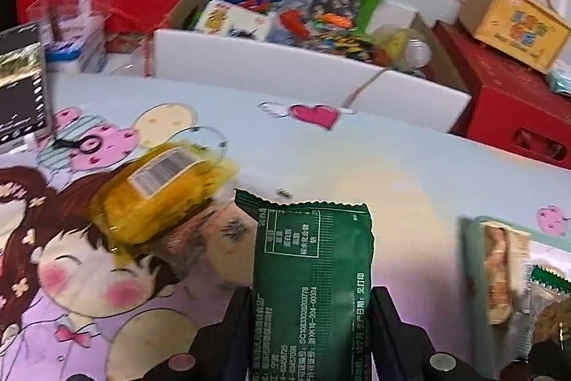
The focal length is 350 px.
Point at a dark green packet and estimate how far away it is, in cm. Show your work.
Position in the image: (311, 306)
Edges: (254, 305), (369, 302)
Span in the image = √((369 − 254)² + (305 − 302)²) = 115 px
True span ≈ 3.8 cm
Depth = focal length × true span ÷ span in the image = 350 × 3.8 ÷ 115 = 11.6 cm
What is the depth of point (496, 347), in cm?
24.8
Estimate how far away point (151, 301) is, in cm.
21.3
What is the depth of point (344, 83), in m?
0.408
